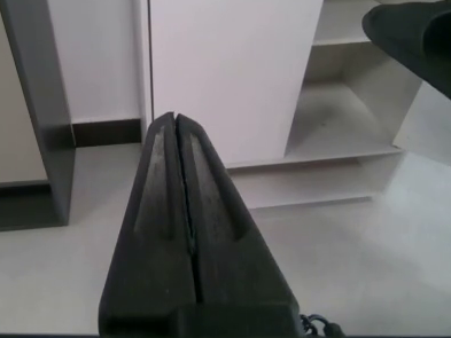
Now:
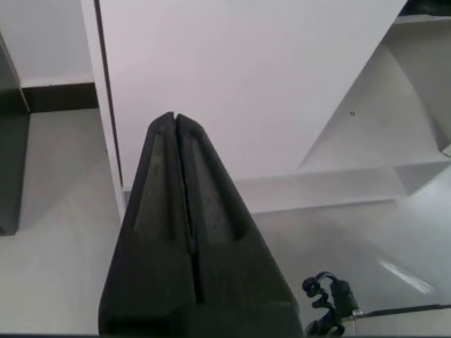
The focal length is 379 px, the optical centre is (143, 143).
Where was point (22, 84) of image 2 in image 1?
[72, 121]
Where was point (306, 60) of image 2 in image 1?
[273, 58]
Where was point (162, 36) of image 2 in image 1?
[185, 39]
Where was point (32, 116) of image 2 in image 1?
[77, 150]
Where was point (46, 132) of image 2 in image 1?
[89, 163]
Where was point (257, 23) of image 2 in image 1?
[239, 32]
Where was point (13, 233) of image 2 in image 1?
[66, 225]
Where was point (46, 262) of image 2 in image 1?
[92, 247]
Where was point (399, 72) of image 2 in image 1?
[355, 98]
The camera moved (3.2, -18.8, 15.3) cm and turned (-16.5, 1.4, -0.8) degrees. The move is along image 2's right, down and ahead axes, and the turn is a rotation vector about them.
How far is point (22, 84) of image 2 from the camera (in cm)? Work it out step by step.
In image 1: (72, 121)
Lens distortion: small
Corrected for the turn = (72, 121) rotated by (16.5, -1.4, 0.8) degrees = (59, 5)
Shift in y = 5 - 84 = -79 px
Pixels from centre = 5 - 143 = -138 px
Depth = (focal length * move down - pixels from centre * move ahead) / shift = (379 * (-18.8) - (-138) * 15.3) / (-79) = (-7125.2 - (-2111.4)) / (-79) = -5013.8 / (-79) = 63.5 cm
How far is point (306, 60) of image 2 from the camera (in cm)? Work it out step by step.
In image 1: (273, 58)
Lens distortion: small
Corrected for the turn = (273, 58) rotated by (16.5, -1.4, 0.8) degrees = (279, -65)
Shift in y = -65 - 60 = -125 px
Pixels from centre = -65 - 143 = -208 px
Depth = (focal length * move down - pixels from centre * move ahead) / shift = (379 * (-18.8) - (-208) * 15.3) / (-125) = (-7125.2 - (-3182.4)) / (-125) = -3942.8 / (-125) = 31.5 cm
